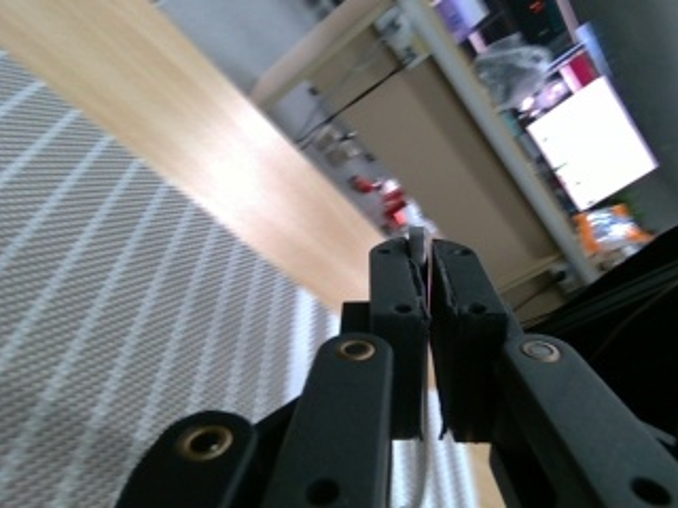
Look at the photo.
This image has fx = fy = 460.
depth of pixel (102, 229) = 16 cm
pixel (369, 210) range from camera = 221 cm
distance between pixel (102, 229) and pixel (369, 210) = 208 cm
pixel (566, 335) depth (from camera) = 139 cm
